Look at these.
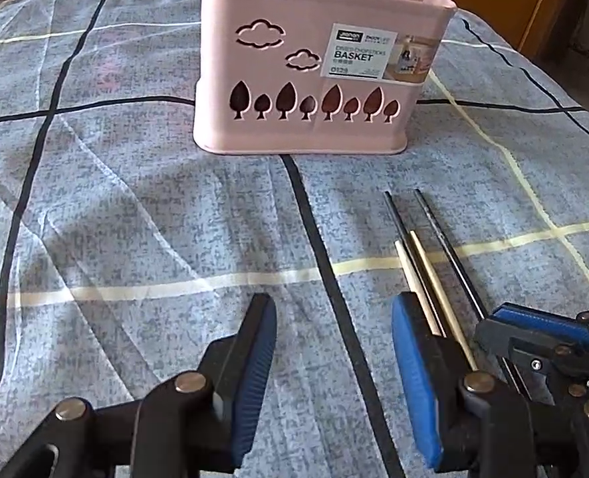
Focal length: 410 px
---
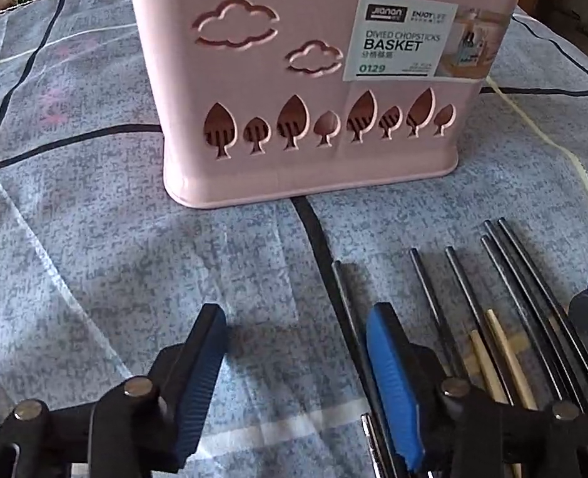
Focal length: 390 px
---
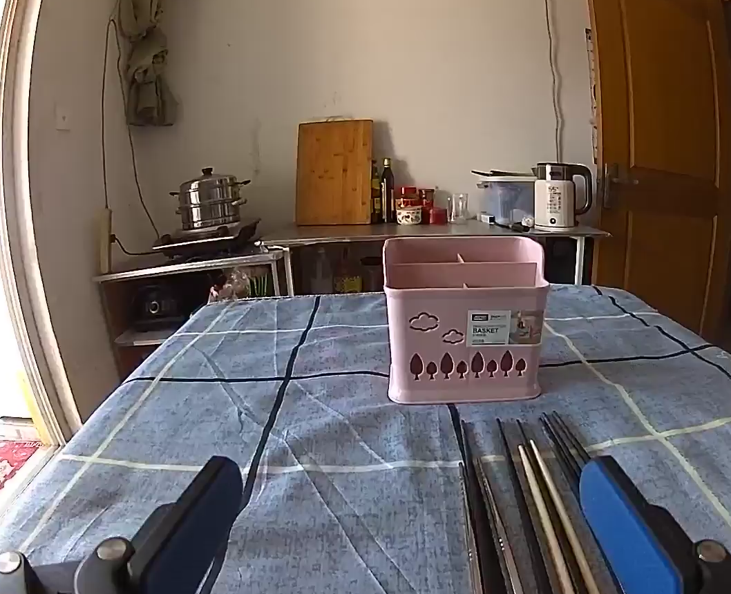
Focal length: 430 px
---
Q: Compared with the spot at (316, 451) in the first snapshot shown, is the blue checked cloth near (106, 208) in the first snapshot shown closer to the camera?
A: no
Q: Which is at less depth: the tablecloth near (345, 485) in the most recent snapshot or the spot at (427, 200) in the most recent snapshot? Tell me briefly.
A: the tablecloth near (345, 485) in the most recent snapshot
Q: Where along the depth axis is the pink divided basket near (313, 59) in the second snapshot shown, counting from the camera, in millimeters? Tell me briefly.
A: The depth is 116 mm.
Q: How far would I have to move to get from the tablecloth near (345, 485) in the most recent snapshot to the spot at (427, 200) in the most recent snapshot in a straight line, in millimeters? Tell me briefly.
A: Roughly 1540 mm.
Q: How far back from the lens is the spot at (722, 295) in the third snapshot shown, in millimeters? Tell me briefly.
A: Its depth is about 1456 mm.
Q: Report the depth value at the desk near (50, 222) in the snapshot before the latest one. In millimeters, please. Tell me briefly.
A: It's about 144 mm away.
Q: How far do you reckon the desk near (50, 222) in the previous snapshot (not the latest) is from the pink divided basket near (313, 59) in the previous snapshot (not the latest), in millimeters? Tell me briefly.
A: I'd say 128 mm.
